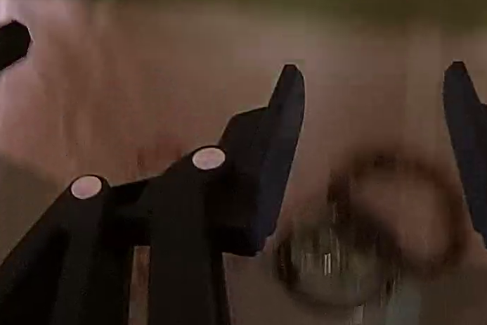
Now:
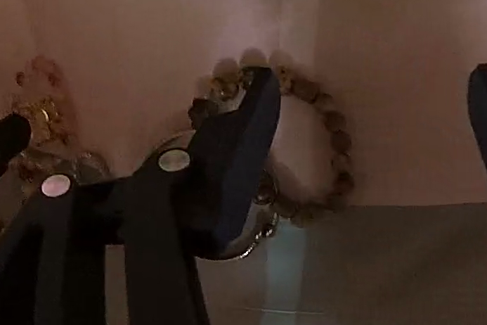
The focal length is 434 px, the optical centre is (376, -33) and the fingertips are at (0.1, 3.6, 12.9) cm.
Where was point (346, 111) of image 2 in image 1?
[461, 187]
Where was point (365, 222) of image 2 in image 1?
[473, 279]
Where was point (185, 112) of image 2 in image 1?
[322, 198]
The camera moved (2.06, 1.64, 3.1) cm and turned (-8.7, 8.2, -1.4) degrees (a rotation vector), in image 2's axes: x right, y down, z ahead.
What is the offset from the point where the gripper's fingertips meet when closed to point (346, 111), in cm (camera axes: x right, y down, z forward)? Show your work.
In image 1: (461, 187)
Lens distortion: too large to triangulate
Depth by eye ≈ 15.6 cm
Right of the camera ≈ -1.1 cm
Down from the camera ≈ 5.4 cm
From the fingertips = (right, down, depth) - fingertips = (-1.1, 5.4, 15.6) - (0.1, 3.6, 12.9) = (-1.2, 1.8, 2.7) cm
Between the fingers? no
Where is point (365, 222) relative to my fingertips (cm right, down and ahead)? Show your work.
In image 1: (473, 279)
Lens distortion: too large to triangulate
Depth by eye ≈ 14.3 cm
Right of the camera ≈ -0.4 cm
Down from the camera ≈ 9.6 cm
From the fingertips = (right, down, depth) - fingertips = (-0.4, 9.6, 14.3) - (0.1, 3.6, 12.9) = (-0.5, 6.0, 1.4) cm
Between the fingers? no
